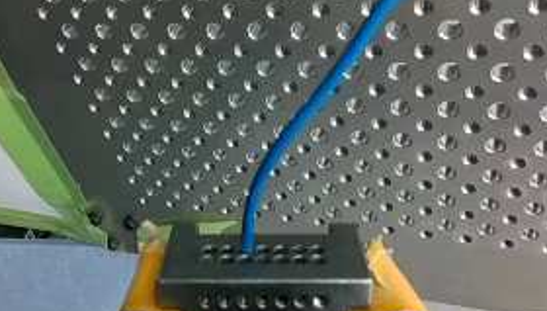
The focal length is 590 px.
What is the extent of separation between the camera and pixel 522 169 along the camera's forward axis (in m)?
0.274

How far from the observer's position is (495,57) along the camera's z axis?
0.781 ft

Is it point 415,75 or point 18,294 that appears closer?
point 415,75

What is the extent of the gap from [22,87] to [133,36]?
9.6 centimetres

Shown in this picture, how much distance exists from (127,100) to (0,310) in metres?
0.332

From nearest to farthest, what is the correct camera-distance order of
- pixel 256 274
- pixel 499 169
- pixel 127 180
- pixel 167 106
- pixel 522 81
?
pixel 256 274 → pixel 522 81 → pixel 499 169 → pixel 167 106 → pixel 127 180

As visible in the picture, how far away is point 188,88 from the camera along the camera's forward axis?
30.0 cm

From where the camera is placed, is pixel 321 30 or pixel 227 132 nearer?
pixel 321 30

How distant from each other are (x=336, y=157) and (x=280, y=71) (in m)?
0.058

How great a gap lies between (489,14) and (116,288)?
0.375 m

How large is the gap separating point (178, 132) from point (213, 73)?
0.175ft

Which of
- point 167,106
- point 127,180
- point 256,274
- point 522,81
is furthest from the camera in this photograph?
point 127,180

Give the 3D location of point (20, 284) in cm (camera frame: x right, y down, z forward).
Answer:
(-22.4, 11.4, 51.1)

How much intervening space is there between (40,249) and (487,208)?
13.88 inches

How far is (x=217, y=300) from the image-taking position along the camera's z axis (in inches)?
4.44

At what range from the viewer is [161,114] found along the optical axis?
322mm

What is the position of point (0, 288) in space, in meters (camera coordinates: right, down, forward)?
(-0.246, 0.120, 0.521)

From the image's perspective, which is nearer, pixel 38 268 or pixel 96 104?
pixel 96 104

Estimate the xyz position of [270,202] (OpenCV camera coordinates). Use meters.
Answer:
(-0.002, 0.028, 0.353)

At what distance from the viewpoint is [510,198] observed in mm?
289

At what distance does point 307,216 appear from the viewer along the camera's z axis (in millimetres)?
348

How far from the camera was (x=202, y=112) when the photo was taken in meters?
0.310

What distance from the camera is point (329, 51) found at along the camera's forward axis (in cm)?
26.4
